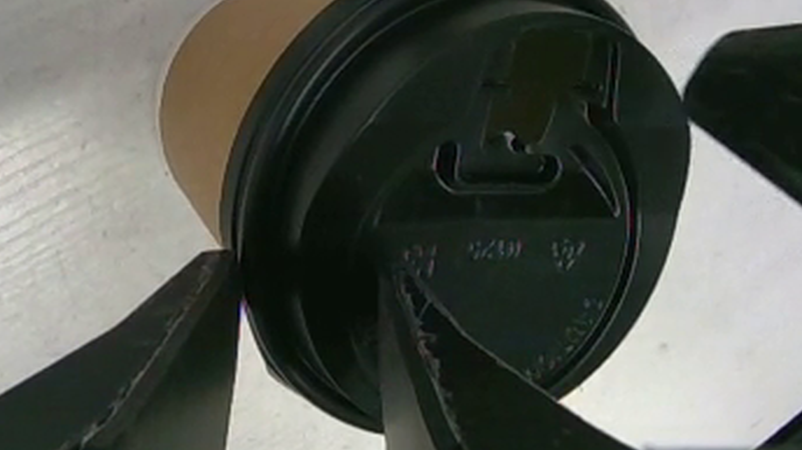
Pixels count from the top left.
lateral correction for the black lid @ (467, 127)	right
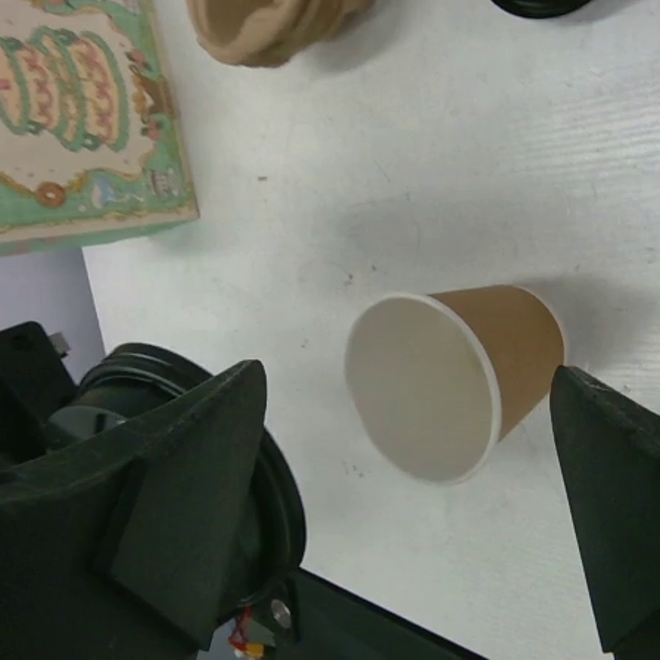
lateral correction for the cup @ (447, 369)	right
